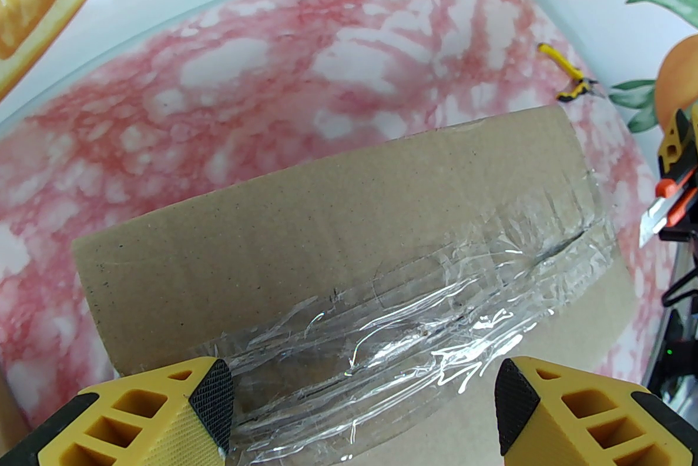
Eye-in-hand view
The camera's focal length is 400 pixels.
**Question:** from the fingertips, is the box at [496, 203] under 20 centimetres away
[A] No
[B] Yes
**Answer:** B

